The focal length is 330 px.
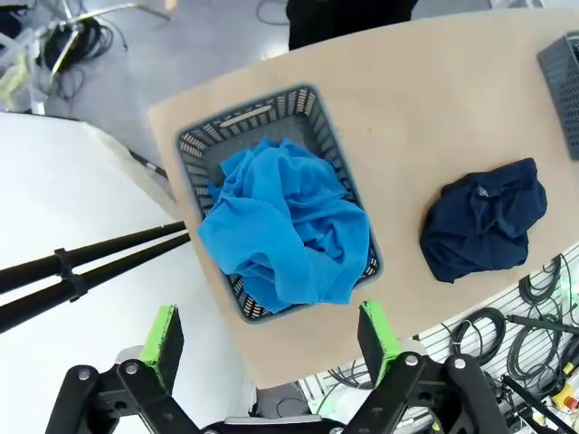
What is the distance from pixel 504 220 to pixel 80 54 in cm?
196.7

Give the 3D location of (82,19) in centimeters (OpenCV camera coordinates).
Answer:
(-103.8, -101.0, 119.9)

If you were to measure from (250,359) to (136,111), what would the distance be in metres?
1.297

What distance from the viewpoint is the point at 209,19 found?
1363 millimetres

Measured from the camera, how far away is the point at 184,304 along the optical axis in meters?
0.925

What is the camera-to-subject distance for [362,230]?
42.9cm

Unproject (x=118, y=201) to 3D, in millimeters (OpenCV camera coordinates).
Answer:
(-629, -69, 1109)

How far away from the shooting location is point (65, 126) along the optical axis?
47.31 inches

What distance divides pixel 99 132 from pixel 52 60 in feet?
2.101

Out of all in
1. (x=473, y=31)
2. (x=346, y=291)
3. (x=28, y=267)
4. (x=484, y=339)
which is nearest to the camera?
(x=28, y=267)

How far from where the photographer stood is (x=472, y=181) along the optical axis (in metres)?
0.534

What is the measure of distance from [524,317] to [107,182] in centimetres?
148.7

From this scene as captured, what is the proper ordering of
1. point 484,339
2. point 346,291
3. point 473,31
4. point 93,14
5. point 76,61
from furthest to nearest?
1. point 76,61
2. point 93,14
3. point 484,339
4. point 473,31
5. point 346,291

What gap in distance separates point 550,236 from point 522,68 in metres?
0.392

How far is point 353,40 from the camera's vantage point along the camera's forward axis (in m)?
0.552

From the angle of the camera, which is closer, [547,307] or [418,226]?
[418,226]

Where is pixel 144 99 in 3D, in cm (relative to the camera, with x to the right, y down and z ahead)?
(-68.8, -57.5, 139.2)

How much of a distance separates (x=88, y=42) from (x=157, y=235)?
1.462m

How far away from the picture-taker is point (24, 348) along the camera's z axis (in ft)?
1.262

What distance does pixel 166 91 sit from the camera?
138.9cm

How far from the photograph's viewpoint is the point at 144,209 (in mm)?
1230

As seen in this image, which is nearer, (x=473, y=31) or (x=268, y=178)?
(x=268, y=178)

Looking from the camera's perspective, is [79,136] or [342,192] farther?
[79,136]
